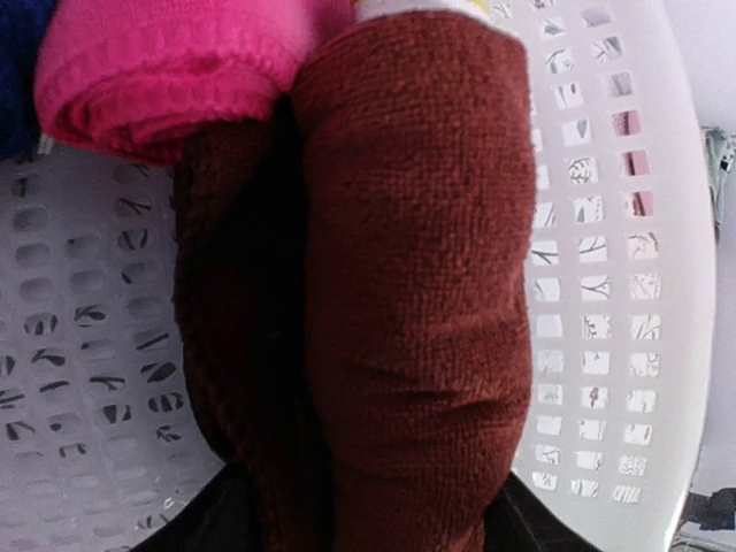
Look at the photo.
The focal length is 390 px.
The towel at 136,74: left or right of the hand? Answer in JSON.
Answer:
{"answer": "left"}
